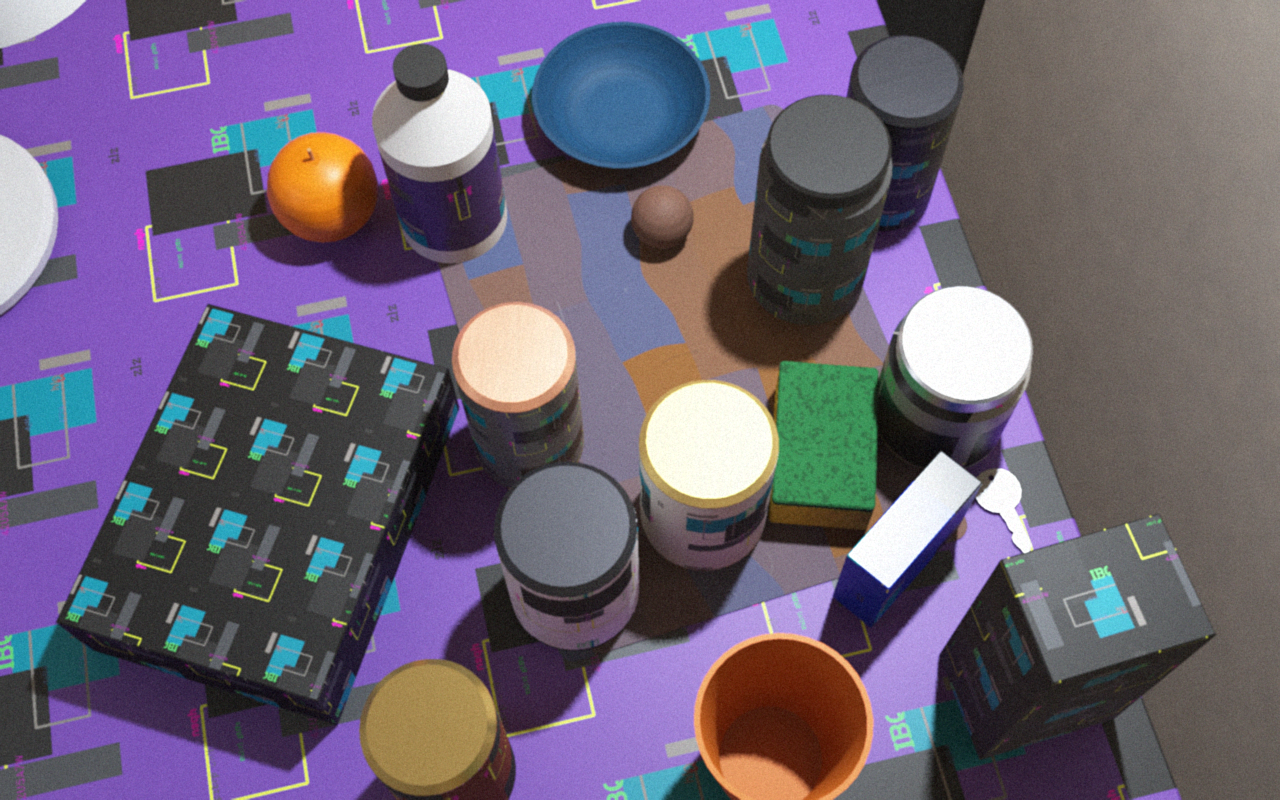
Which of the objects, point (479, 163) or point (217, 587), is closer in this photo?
point (217, 587)

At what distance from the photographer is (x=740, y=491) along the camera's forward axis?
30.67 inches

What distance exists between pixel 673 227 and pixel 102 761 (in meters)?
0.456

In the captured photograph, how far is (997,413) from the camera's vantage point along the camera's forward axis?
0.830 meters

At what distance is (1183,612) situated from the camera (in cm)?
69.0

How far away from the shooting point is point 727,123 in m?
1.008

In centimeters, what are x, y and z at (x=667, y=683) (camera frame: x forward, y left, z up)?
(84.9, -1.6, -16.0)

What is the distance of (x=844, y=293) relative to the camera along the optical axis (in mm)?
911

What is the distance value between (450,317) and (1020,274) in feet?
3.163

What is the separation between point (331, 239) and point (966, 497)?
1.390ft

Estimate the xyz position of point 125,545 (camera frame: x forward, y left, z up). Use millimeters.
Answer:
(827, 283, -80)

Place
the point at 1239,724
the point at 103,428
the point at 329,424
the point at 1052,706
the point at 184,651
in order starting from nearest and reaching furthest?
the point at 1052,706, the point at 184,651, the point at 329,424, the point at 103,428, the point at 1239,724

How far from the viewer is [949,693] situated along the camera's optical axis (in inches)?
33.29

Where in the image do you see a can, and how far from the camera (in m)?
(706,473), 0.783 m

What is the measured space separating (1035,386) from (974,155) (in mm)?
286

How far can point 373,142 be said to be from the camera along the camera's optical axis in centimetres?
100.5

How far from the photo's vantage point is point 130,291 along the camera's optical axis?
959 mm

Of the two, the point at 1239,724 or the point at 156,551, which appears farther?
the point at 1239,724
